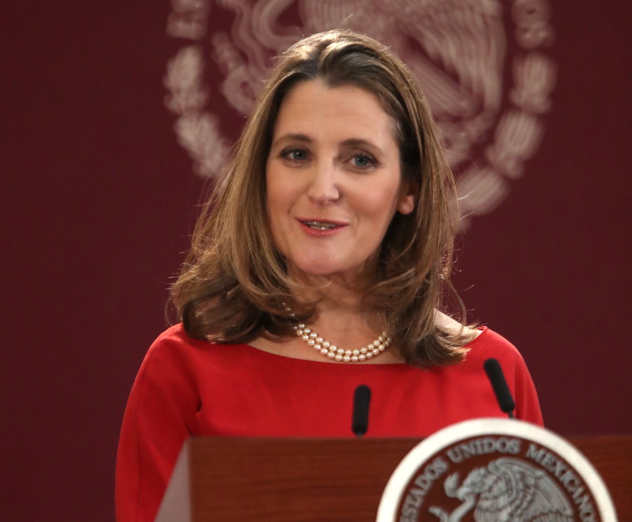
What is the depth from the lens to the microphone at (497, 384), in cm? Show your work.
Edges: (488, 358), (513, 418)
Physical span across the line of sight ≈ 5.4 cm
Apparent span = sqrt((513 - 488)^2 + (418 - 358)^2) = 65 px
Focal length ≈ 5110 px
Distance from the camera = focal length * physical span / apparent span = 5110 * 5.4 / 65 = 424.5 cm
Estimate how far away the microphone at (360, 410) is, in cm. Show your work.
Edges: (363, 384), (358, 436)
Physical span across the line of sight ≈ 4.4 cm
Apparent span = sqrt((363 - 358)^2 + (436 - 384)^2) = 52 px
Distance from the camera = focal length * physical span / apparent span = 5110 * 4.4 / 52 = 432.4 cm
